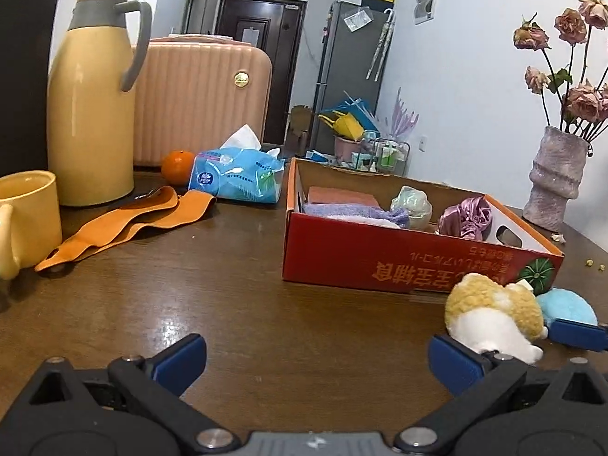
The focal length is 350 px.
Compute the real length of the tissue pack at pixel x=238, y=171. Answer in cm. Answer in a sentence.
From one end to the other, the tissue pack at pixel x=238, y=171 is roughly 12.7 cm.
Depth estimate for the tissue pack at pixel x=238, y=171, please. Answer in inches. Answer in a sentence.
The depth of the tissue pack at pixel x=238, y=171 is 18.3 in.
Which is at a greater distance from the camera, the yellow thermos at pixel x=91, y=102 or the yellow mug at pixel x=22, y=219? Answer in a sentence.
Ranking the yellow thermos at pixel x=91, y=102 and the yellow mug at pixel x=22, y=219 by depth, the farther comes out as the yellow thermos.
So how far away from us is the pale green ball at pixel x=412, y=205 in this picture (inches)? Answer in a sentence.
The distance between the lens and the pale green ball at pixel x=412, y=205 is 18.3 in.
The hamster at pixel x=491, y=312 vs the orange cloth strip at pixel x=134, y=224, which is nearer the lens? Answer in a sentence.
Looking at the hamster at pixel x=491, y=312 and the orange cloth strip at pixel x=134, y=224, what sits nearer the lens is the hamster.
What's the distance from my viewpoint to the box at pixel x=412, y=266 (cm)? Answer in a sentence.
The box at pixel x=412, y=266 appears at a camera distance of 32.4 cm.
